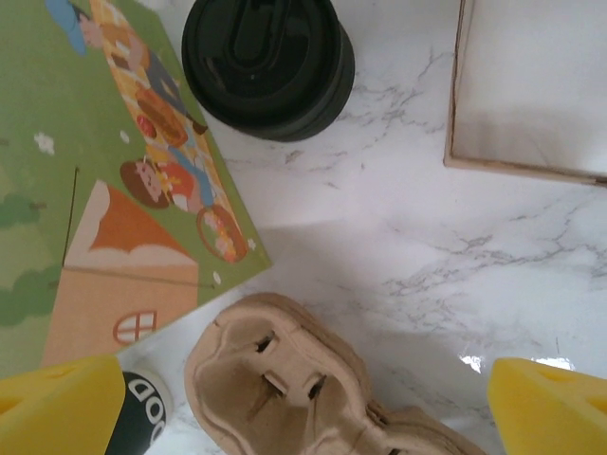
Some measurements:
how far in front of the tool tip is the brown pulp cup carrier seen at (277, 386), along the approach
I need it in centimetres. 12.1 cm
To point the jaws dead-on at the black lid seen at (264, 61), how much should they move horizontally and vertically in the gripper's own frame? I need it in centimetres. left: 2.2 cm, up: 7.1 cm
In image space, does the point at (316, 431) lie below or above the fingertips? below
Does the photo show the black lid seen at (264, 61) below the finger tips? no
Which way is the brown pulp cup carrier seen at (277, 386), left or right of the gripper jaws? left
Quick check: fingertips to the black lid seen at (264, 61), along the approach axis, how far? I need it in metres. 0.138 m
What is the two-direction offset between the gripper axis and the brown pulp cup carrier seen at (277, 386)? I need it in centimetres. left: 2.0 cm, down: 13.5 cm
